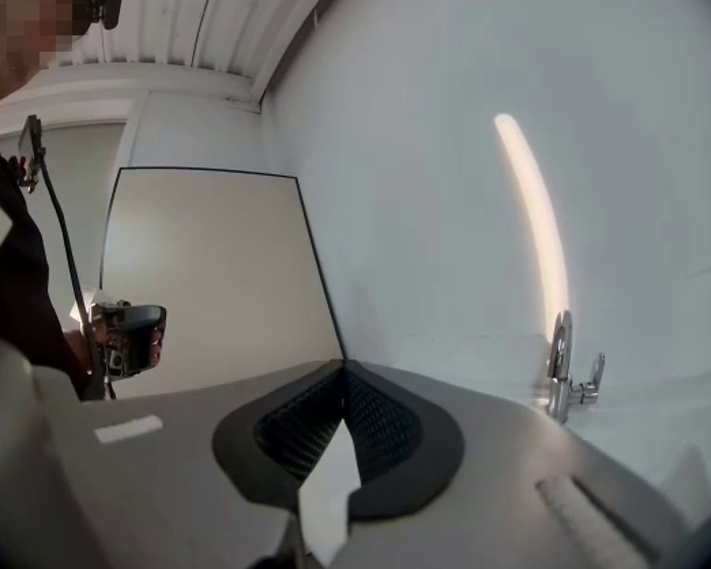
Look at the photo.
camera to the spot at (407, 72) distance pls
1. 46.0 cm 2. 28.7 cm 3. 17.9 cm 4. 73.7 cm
1. 46.0 cm

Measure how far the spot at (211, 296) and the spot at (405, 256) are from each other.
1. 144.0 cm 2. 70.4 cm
2. 70.4 cm

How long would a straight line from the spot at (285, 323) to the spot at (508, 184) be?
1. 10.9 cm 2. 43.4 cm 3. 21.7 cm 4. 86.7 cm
4. 86.7 cm

